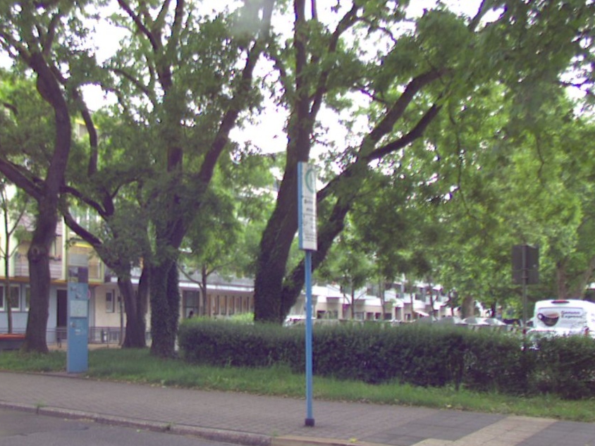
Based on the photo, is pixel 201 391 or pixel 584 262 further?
pixel 584 262

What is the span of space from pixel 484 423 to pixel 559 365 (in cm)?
421

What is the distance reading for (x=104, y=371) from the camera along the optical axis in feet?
48.9

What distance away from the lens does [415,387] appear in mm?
12183

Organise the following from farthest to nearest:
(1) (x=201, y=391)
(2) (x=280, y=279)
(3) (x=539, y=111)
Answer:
(2) (x=280, y=279) → (1) (x=201, y=391) → (3) (x=539, y=111)

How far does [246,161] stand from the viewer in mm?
23521

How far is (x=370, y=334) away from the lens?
15.0 m

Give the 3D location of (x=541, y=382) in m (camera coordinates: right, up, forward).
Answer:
(4.21, -2.77, 13.36)

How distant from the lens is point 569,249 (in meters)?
47.7

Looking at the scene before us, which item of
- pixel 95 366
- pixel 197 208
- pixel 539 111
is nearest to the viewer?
pixel 539 111

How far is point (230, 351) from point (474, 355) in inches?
210

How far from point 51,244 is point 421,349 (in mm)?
10860

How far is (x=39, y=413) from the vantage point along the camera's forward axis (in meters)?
10.7

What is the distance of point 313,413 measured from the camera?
1047 cm

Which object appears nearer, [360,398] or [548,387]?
[360,398]

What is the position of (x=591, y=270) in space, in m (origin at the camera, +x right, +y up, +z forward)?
(21.65, -3.71, 58.91)

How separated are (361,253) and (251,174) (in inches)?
216

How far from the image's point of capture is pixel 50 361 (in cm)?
1744

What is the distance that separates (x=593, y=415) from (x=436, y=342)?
4.13 m

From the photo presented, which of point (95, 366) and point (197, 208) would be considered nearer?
point (95, 366)

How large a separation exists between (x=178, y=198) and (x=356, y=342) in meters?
7.36

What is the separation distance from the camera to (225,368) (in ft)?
54.4

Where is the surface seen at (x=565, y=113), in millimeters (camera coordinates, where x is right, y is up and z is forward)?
(3755, 1496, 11412)
